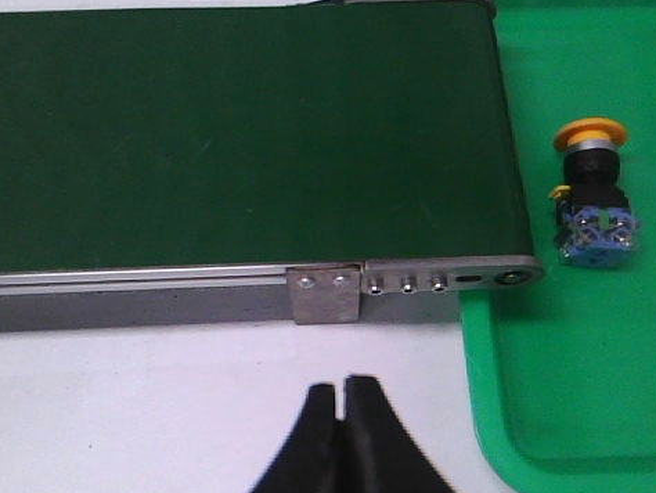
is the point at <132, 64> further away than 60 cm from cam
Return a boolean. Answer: false
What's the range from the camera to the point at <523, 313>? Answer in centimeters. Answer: That's 35.8 cm.
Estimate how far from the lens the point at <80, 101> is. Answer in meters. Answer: It's about 0.335 m away.
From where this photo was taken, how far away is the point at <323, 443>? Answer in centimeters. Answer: Its depth is about 8.9 cm.
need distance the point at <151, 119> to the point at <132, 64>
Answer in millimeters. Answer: roughly 36 mm
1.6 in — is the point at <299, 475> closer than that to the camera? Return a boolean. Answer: false
